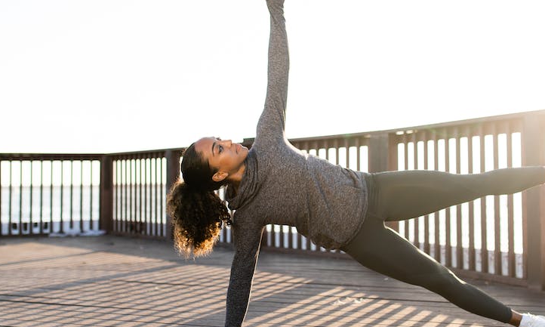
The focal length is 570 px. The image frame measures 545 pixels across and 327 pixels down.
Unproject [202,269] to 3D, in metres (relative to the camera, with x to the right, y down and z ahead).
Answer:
(-0.57, 0.86, 4.66)

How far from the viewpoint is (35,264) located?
202 inches

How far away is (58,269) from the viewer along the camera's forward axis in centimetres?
473

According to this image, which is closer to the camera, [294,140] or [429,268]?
[429,268]

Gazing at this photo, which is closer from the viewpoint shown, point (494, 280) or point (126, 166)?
point (494, 280)

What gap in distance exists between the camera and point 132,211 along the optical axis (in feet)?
25.2

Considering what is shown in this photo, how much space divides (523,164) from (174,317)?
91.6 inches

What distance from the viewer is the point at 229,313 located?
215 cm

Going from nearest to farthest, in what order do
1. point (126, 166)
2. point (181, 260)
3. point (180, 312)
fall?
point (180, 312), point (181, 260), point (126, 166)

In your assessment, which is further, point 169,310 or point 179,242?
point 169,310

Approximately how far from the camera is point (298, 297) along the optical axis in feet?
11.1

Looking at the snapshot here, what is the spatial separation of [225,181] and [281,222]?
258 millimetres

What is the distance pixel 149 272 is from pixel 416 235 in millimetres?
2104

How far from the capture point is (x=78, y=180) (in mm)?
8196

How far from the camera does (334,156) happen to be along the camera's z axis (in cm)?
534

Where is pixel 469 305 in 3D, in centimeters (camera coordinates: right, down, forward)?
(73, 53, 213)

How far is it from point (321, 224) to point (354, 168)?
10.1 ft

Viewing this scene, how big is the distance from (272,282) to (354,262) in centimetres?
124

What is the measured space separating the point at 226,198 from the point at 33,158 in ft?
20.9

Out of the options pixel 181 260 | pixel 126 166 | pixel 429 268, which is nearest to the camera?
pixel 429 268

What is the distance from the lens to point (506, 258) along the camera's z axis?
150 inches

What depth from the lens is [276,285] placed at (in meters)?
3.83

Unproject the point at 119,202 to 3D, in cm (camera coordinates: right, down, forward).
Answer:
(-212, 53, 794)
